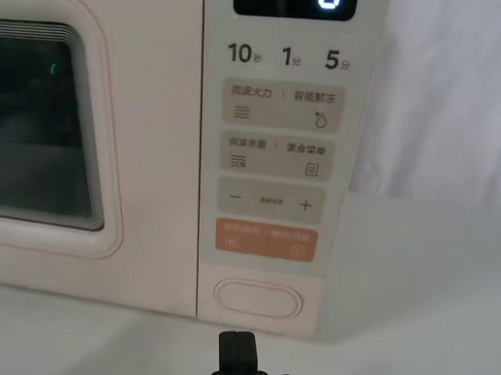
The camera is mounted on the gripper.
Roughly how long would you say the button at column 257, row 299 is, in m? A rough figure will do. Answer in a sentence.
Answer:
Judging from the image, the button at column 257, row 299 is about 0.06 m long.
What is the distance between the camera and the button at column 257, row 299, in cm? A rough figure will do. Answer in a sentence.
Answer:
The z-distance from the camera to the button at column 257, row 299 is 25 cm.
